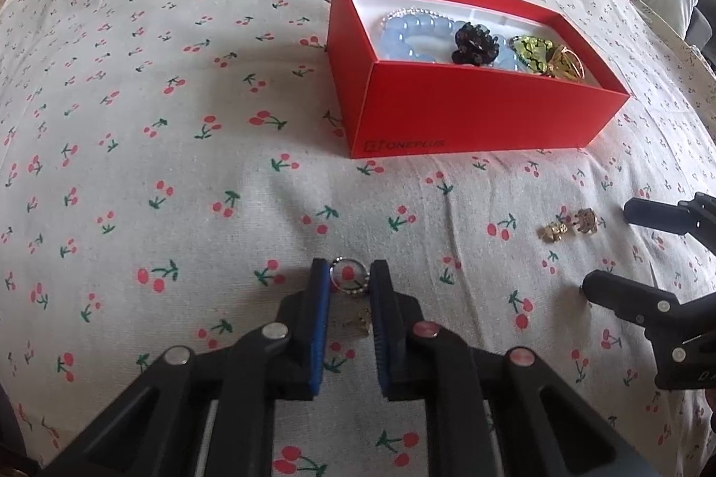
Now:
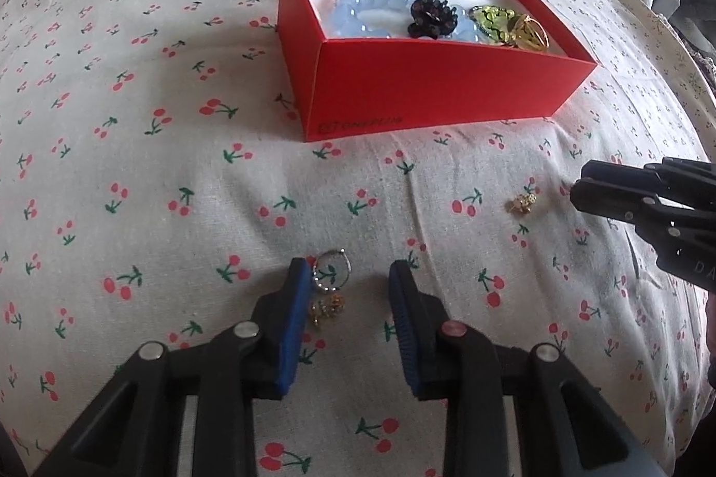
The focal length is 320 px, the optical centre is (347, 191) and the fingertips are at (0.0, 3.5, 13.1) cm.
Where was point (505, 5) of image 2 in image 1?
[543, 36]
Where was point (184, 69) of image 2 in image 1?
[235, 79]
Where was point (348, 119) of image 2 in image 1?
[393, 139]
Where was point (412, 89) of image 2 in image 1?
[455, 113]
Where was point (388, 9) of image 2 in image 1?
[434, 36]
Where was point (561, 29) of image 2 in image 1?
[597, 61]
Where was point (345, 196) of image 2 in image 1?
[386, 211]
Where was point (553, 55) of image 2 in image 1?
[588, 86]
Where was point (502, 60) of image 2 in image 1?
[540, 89]
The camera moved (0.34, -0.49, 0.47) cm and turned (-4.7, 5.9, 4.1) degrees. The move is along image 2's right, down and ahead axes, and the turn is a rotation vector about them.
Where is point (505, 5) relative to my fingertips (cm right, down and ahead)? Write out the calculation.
Same point in image 1: (543, 36)
Lens distortion: too large to triangulate
Depth by eye ≈ 17.8 cm
Right of the camera ≈ 11.2 cm
Down from the camera ≈ -13.2 cm
Offset = (right, down, depth) - fingertips = (11.2, -13.2, 17.8) - (0.0, 3.5, 13.1) = (11.2, -16.7, 4.7) cm
Between the fingers? no
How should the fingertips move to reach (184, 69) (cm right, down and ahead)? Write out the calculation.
Same point in image 1: (235, 79)
Lens distortion: too large to triangulate
Depth by eye ≈ 14.4 cm
Right of the camera ≈ -8.6 cm
Down from the camera ≈ -6.5 cm
Offset = (right, down, depth) - fingertips = (-8.6, -6.5, 14.4) - (0.0, 3.5, 13.1) = (-8.6, -10.0, 1.3) cm
Between the fingers? no
